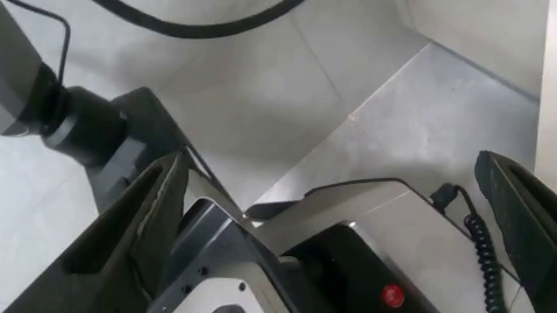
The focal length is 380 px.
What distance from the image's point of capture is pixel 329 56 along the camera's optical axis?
2.575 feet

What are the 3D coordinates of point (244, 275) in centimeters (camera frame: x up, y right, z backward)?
(-11.4, -3.2, -36.4)

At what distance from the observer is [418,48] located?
878 mm

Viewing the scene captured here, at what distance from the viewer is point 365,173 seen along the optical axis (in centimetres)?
83.2

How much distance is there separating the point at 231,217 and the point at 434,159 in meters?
0.513

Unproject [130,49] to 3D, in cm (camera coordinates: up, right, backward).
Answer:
(16.7, -23.0, -62.0)

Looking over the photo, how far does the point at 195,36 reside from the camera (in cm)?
63.8

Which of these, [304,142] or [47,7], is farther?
[304,142]

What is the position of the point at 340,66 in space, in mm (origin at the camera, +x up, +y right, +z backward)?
(191, 133, -815)

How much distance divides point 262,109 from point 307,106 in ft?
0.355

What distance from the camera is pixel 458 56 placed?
0.831 metres

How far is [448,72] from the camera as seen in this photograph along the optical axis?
2.712ft

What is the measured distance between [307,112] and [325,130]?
0.279 feet

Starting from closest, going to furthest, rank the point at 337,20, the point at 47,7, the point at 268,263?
the point at 268,263
the point at 47,7
the point at 337,20

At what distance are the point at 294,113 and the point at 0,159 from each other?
20.66 inches

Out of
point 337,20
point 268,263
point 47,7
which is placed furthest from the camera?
point 337,20

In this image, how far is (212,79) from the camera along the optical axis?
27.81 inches

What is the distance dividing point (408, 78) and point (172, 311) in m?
0.718

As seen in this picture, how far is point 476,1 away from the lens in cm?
59.6

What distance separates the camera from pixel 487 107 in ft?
2.452

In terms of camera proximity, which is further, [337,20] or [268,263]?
[337,20]

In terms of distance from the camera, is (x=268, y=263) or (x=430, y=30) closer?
(x=268, y=263)

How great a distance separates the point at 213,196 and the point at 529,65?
0.541 m
